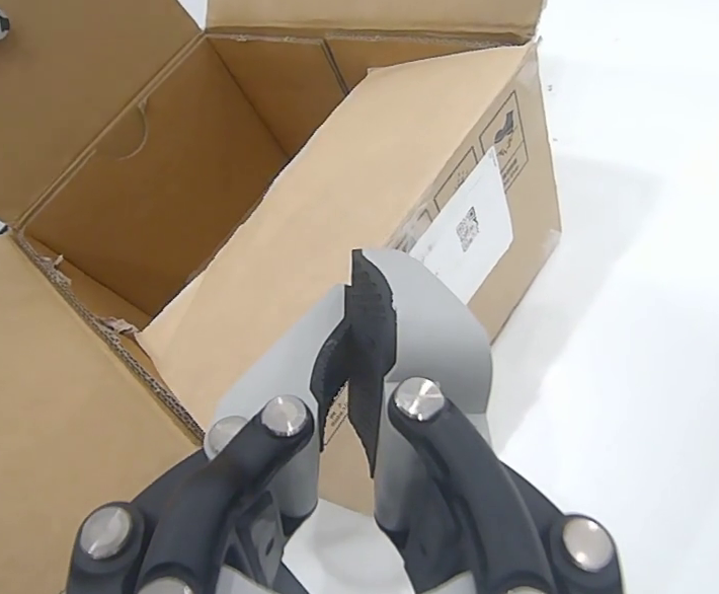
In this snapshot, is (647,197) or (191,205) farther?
(191,205)

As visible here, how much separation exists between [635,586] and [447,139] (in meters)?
0.236

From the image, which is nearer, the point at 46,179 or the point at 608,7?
the point at 46,179

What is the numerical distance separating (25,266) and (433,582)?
326 mm

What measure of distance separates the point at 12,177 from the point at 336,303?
36.5 cm

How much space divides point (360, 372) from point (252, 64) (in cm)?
35.9

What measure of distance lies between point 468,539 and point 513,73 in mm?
210

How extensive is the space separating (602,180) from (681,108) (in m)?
0.089

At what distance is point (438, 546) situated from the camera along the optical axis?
8.1 cm

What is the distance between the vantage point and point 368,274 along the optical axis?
0.119 m

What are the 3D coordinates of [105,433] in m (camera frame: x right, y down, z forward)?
(-0.104, 0.056, 0.195)

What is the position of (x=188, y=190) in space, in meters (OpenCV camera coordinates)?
(-0.161, -0.099, 0.445)

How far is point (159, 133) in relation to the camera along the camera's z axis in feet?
1.349

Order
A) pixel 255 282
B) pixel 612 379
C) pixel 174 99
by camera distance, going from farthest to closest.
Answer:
pixel 174 99 > pixel 612 379 > pixel 255 282

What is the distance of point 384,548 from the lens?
0.955 feet

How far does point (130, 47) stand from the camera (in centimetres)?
38.0

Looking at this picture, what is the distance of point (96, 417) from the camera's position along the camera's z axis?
0.202m

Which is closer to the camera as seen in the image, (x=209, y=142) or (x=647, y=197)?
(x=647, y=197)

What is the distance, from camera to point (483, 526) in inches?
2.63

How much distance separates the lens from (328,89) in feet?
1.165

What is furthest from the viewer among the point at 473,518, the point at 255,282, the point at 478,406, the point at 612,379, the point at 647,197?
the point at 647,197

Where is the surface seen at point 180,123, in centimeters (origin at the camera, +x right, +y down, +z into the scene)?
(-16.0, -15.2, 41.9)

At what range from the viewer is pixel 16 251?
0.323 metres
